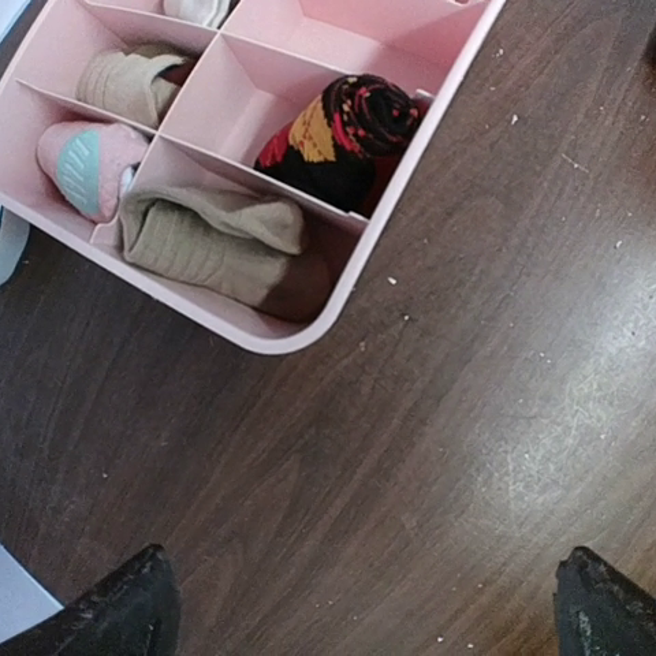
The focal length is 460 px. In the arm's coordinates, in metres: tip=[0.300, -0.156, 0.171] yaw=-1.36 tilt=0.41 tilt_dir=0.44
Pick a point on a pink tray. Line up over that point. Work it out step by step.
Pink tray: at (278, 51)
Going straight down, the gripper lands at: (394, 428)
Gap right in the picture ≈ -0.050 m
Gap up in the picture ≈ 0.185 m
Picture right, in the arm's axes = (cos(yaw), sin(yaw)) = (cos(-1.36), sin(-1.36)) = (0.209, -0.978)
Picture up, in the arm's axes = (-sin(yaw), cos(yaw)) = (0.978, 0.209)
Move = gap right × picture right + gap up × picture up = -0.050 × (0.209, -0.978) + 0.185 × (0.978, 0.209) = (0.170, 0.088) m
Goal = tip + move = (0.300, -0.156) + (0.170, 0.088) = (0.470, -0.068) m
Length of the move = √(0.170² + 0.088²) = 0.191 m
Lined up to begin with (within 0.02 m)? 0.191 ≥ 0.02, so no
